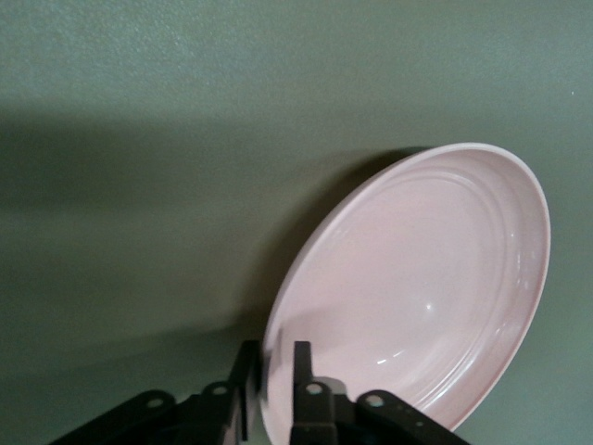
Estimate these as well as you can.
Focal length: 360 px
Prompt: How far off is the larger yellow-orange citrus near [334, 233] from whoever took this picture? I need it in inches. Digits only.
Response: Not in view.

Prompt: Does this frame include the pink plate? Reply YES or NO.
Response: YES.

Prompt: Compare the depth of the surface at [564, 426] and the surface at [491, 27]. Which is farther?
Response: surface at [564, 426]

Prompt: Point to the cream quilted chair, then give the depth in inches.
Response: Not in frame.

